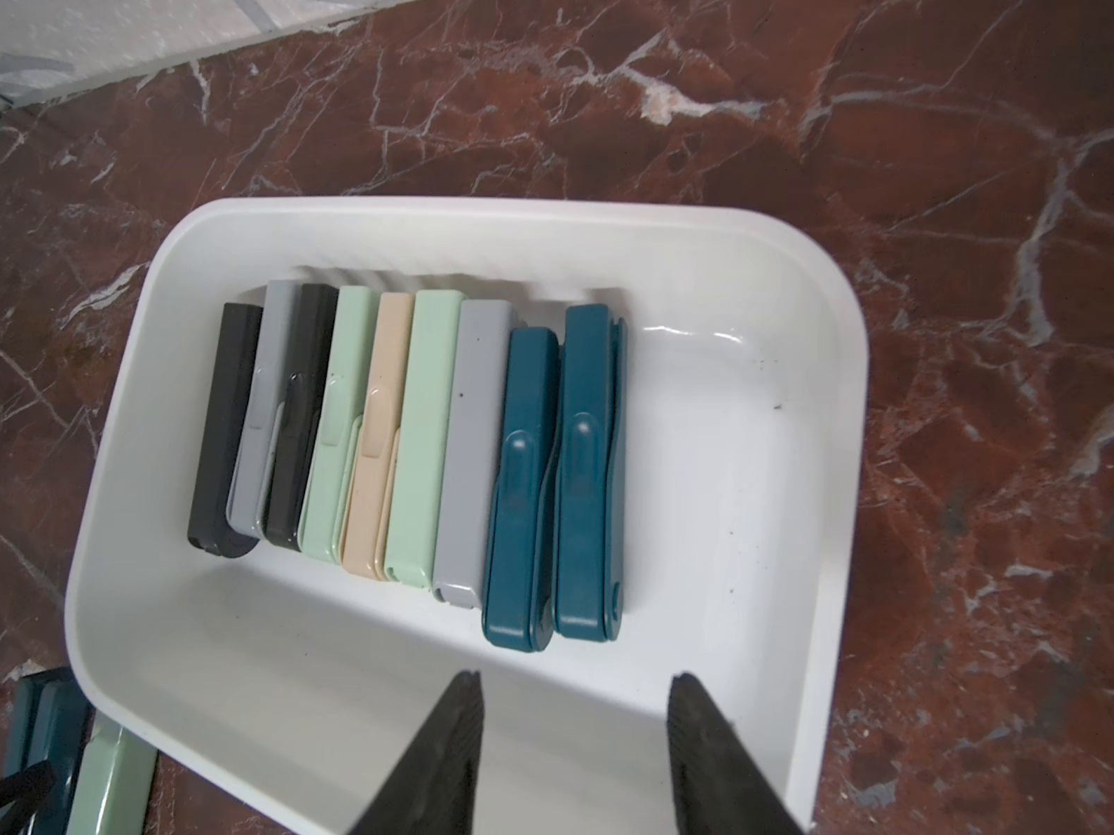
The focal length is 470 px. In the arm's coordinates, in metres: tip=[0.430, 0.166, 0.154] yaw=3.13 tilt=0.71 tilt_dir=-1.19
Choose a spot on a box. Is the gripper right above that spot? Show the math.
Box: at (495, 209)
Where the gripper would land: (663, 591)
Error right in the image ~ -0.056 m
Error up in the image ~ 0.149 m
Image right, in the arm's axes = (cos(yaw), sin(yaw)) = (cos(3.13), sin(3.13)) = (-1.000, 0.012)
Image up, in the arm's axes = (-sin(yaw), cos(yaw)) = (-0.012, -1.000)
Move = error right * image right + error up * image up = -0.056 * (-1.000, 0.012) + 0.149 * (-0.012, -1.000) = (0.054, -0.150) m
Goal = tip + move = (0.430, 0.166) + (0.054, -0.150) = (0.484, 0.016) m
Length of the move = sqrt(0.054**2 + (-0.150)**2) = 0.159 m
Lined up (within 0.02 m)? 0.159 >= 0.02, so no
